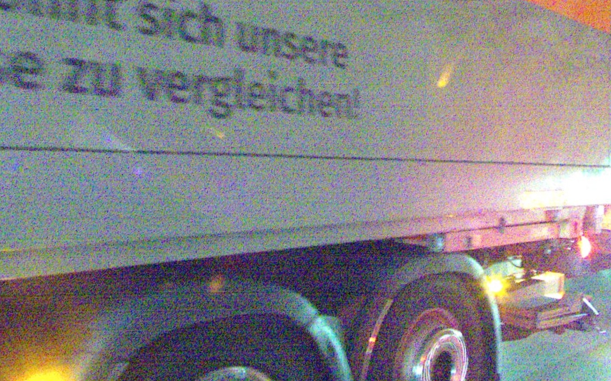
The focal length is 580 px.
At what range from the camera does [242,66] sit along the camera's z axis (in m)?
1.95

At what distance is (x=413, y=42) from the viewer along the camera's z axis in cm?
267

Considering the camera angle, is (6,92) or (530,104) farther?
(530,104)

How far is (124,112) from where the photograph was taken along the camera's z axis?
1.65 metres

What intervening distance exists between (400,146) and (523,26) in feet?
4.18

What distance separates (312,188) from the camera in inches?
89.2

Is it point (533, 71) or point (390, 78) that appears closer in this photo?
point (390, 78)

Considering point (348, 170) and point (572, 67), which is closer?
point (348, 170)

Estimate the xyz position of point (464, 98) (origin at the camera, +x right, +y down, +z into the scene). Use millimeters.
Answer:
(802, -450, 2938)

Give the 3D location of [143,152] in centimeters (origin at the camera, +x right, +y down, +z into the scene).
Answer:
(-47, -11, 170)

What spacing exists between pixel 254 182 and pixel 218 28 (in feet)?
1.68

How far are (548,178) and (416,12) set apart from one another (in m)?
1.48

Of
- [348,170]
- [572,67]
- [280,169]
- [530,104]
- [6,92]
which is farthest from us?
[572,67]

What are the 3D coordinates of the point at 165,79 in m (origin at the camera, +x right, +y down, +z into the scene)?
(-0.50, -0.38, 2.05)

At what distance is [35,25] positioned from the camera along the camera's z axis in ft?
4.90

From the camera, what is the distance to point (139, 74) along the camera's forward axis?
182cm

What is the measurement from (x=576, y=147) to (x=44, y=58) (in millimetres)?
3350

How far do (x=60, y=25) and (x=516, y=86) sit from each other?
8.34ft

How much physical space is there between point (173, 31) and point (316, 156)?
2.42 ft

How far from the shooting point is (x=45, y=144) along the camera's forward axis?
5.11 feet

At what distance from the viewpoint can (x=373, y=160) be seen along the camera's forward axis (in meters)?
2.51

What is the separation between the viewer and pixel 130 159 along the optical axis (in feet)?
5.47

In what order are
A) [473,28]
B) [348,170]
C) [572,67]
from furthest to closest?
1. [572,67]
2. [473,28]
3. [348,170]
